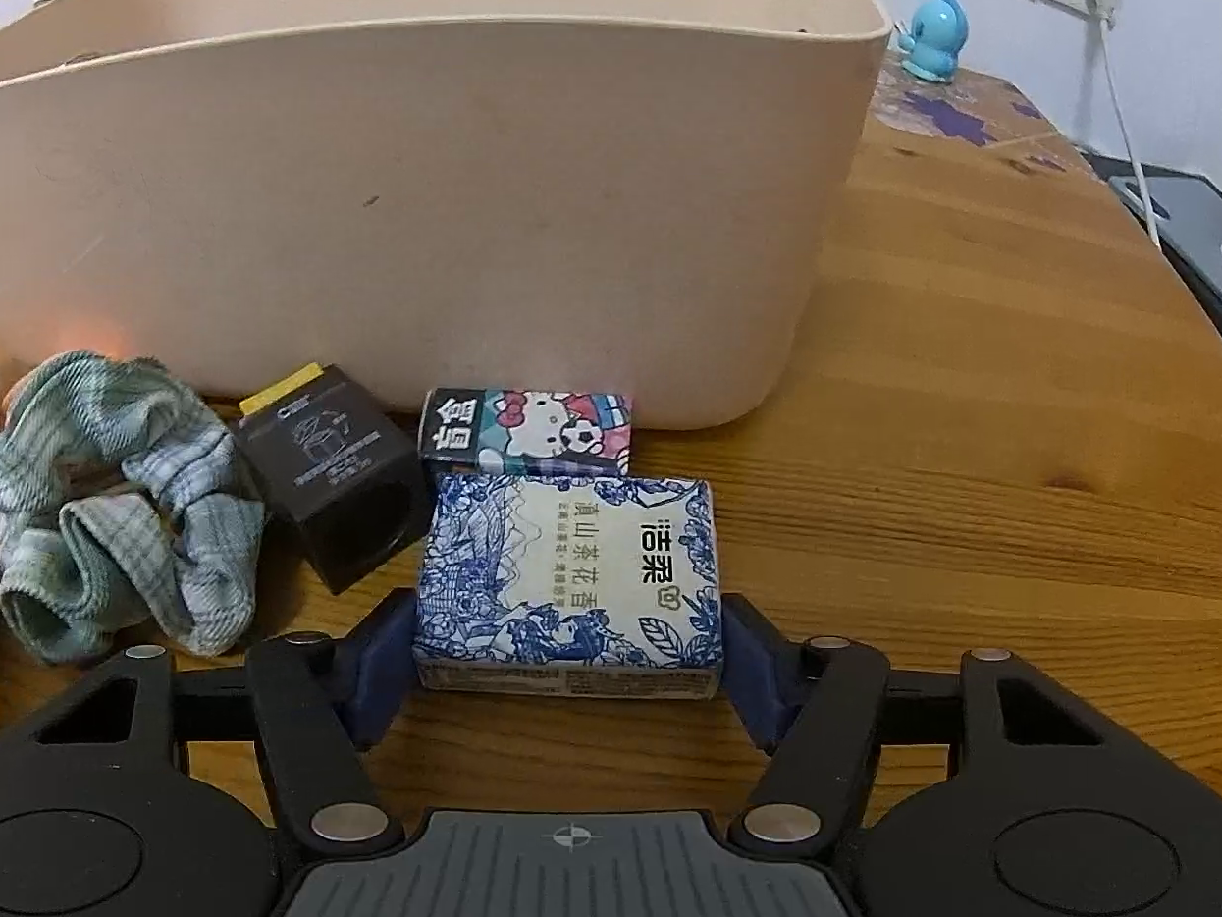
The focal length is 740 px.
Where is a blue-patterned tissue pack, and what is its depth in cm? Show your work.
Position in the image: (551, 585)
Opposite edges: (419, 581), (717, 589)
Apparent size = sqrt((717 - 419)**2 + (589 - 581)**2) = 298 px
Real size ~ 5.8 cm
Distance = focal length * real size / apparent size = 740 * 5.8 / 298 = 14.4 cm
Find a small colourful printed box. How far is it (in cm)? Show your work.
Position in the image: (496, 430)
Opposite edges: (419, 428), (629, 435)
Apparent size = sqrt((629 - 419)**2 + (435 - 428)**2) = 210 px
Real size ~ 5.1 cm
Distance = focal length * real size / apparent size = 740 * 5.1 / 210 = 18.0 cm
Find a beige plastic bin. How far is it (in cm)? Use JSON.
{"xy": [419, 151], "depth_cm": 13.0}
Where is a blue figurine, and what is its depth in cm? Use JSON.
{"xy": [937, 31], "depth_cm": 42.9}
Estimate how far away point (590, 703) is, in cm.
15.3
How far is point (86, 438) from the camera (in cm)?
14.9
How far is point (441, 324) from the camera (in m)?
0.167
